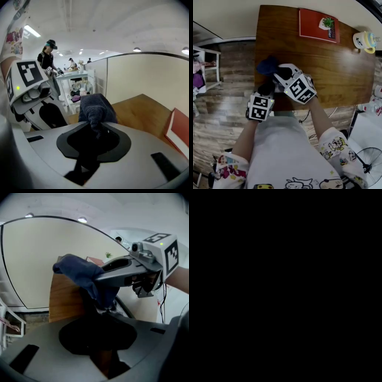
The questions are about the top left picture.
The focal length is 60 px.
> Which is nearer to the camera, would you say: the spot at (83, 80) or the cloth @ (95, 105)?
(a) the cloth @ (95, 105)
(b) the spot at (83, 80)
a
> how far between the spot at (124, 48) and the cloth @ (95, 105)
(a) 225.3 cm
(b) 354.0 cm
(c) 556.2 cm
c
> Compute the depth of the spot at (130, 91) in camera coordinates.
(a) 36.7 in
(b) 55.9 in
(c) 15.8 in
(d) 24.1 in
c
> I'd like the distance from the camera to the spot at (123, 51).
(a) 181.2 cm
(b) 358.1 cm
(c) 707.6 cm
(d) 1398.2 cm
b
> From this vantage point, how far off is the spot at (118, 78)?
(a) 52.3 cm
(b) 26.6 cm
a
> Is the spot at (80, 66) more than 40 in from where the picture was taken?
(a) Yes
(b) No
a
